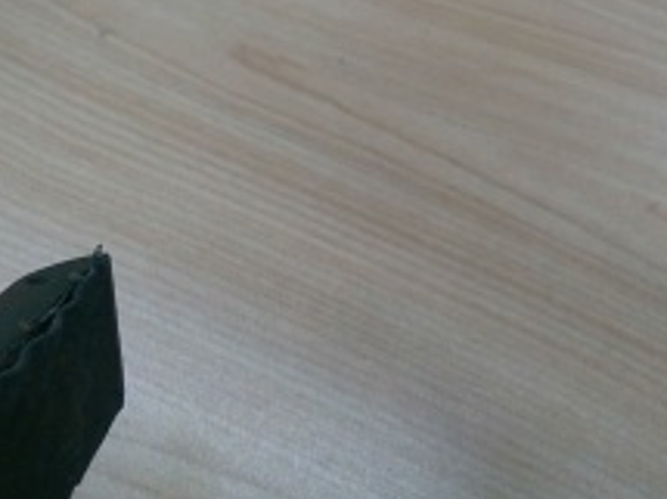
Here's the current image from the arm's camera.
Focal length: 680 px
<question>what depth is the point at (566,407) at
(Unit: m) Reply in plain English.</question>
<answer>Estimated at 0.144 meters.</answer>
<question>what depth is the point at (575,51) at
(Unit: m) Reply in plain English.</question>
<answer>Estimated at 0.194 meters.</answer>
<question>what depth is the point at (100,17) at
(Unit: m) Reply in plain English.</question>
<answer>Estimated at 0.189 meters.</answer>
